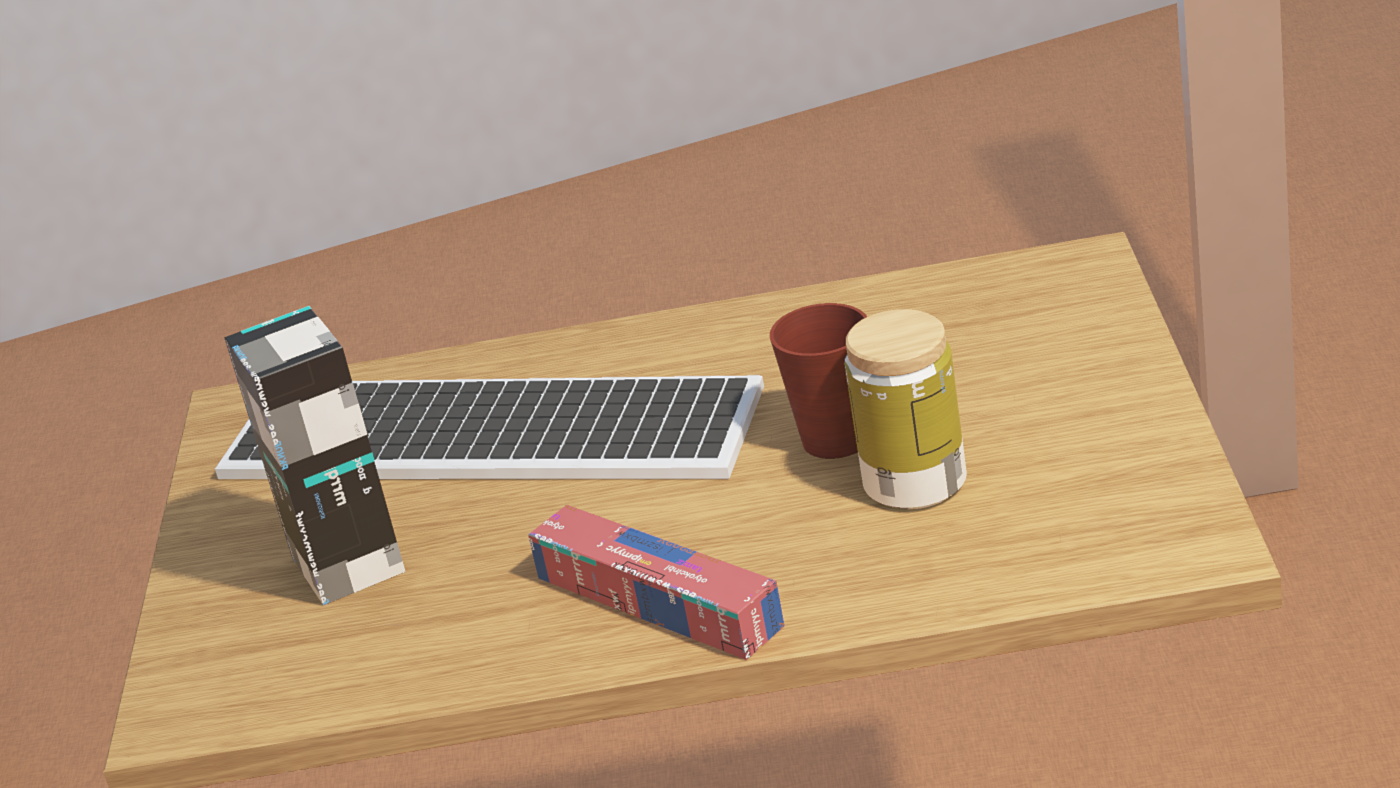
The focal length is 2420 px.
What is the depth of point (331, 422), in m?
1.741
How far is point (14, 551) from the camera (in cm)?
372.7
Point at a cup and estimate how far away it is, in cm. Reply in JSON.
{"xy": [818, 375], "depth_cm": 181.0}
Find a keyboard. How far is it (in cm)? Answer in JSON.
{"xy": [544, 428], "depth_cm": 193.4}
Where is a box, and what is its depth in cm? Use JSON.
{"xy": [316, 453], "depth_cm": 174.7}
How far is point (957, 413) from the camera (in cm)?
176.9
